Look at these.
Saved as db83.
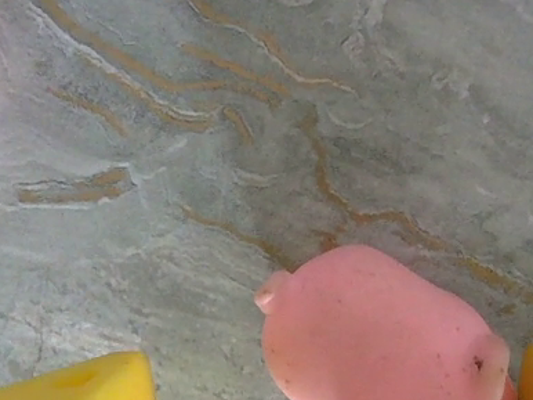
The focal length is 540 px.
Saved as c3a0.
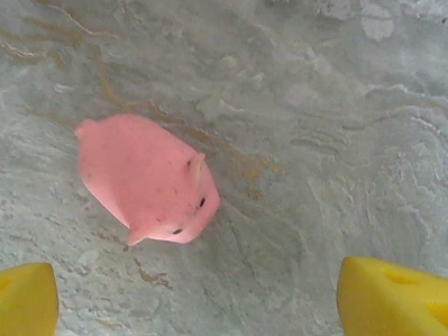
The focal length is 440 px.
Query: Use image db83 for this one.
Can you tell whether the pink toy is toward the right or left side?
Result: right
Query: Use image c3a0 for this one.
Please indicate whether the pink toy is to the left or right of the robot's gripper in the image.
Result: left
